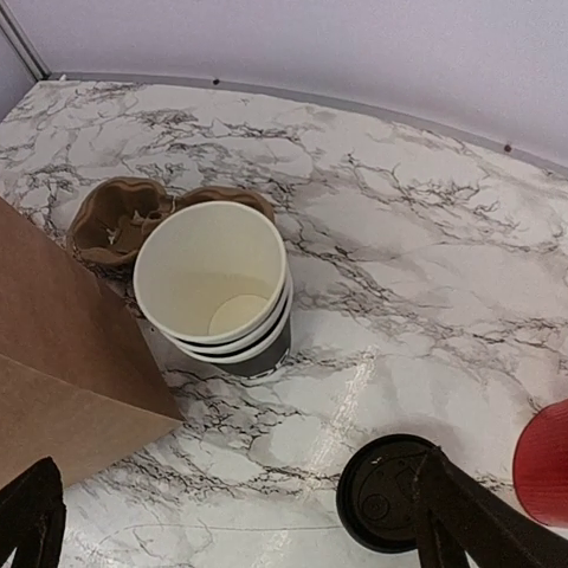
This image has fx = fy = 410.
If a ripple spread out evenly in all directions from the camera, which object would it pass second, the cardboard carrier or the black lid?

the black lid

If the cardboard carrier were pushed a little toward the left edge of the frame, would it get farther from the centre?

yes

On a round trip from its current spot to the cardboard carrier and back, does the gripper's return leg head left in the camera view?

no

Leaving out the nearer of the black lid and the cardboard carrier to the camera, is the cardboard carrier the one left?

no

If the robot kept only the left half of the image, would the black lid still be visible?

no

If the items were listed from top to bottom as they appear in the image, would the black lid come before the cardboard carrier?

no

